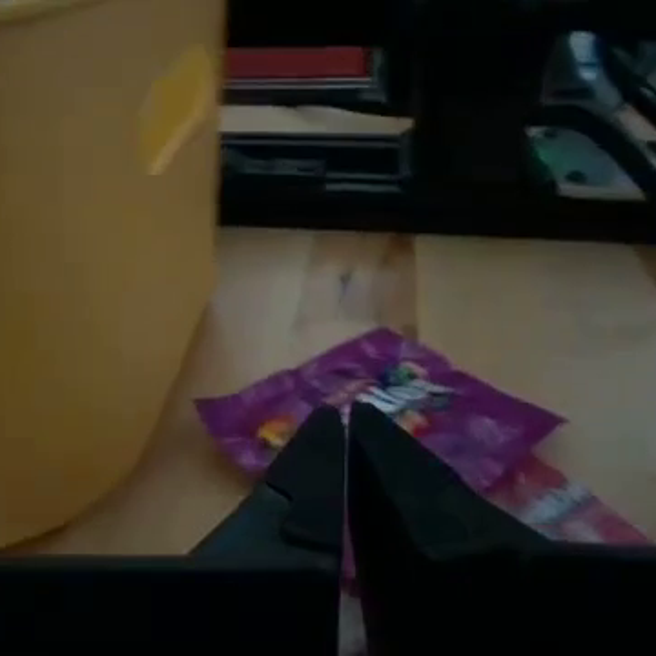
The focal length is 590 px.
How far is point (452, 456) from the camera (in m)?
0.15
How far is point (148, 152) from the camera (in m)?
0.13
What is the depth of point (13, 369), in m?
0.10
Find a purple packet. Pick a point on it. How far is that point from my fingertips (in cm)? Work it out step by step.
Where the fingertips would meet: pixel (331, 431), depth ≈ 10.9 cm
Purple packet: pixel (480, 427), depth ≈ 16.3 cm
Ahead = object depth - fingertip depth = 16.3 - 10.9 = 5.4 cm
Right of the fingertips ≈ 4.7 cm
Down from the fingertips ≈ 0.8 cm
Distance = √(ahead² + right² + down²) = √(5.4² + 4.7² + 0.8²) = 7.2 cm
